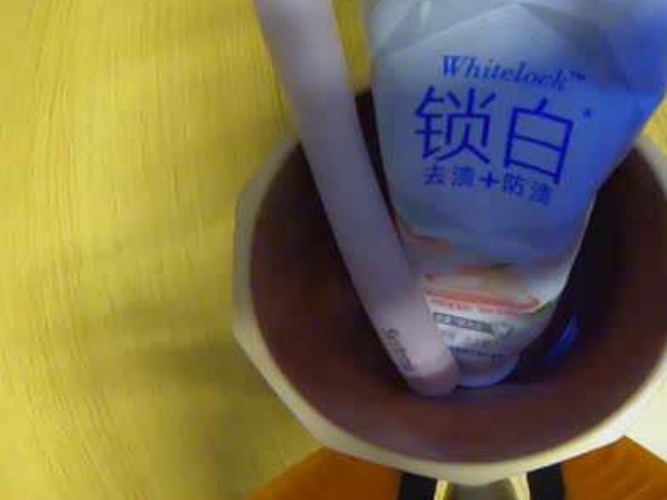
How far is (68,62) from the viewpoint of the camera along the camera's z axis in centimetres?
21.9

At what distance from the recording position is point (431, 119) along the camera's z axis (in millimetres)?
65

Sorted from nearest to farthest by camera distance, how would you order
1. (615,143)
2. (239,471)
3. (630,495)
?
(615,143) → (630,495) → (239,471)

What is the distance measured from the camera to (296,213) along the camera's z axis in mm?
89

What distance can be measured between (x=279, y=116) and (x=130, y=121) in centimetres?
6.6

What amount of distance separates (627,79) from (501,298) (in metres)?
0.05

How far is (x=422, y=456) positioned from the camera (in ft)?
0.25

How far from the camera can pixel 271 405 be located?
0.18 meters

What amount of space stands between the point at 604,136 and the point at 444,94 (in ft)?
0.07

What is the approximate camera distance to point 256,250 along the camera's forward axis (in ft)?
0.26

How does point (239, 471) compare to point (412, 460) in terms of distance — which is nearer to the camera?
point (412, 460)

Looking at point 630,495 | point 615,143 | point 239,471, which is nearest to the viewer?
point 615,143

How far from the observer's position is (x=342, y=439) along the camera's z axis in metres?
0.08

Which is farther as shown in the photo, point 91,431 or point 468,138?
point 91,431

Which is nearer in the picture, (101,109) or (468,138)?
(468,138)

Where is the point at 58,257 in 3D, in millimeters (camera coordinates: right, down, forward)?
(-115, 8, 207)

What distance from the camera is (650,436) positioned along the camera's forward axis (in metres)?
0.15

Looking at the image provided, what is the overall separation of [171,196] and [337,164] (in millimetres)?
139

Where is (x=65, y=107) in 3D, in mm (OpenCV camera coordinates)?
(-123, -63, 215)

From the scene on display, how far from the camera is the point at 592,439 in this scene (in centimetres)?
6.9

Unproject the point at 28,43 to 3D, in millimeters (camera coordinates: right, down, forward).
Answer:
(-163, -104, 227)

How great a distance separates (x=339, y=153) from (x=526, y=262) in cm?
3.5
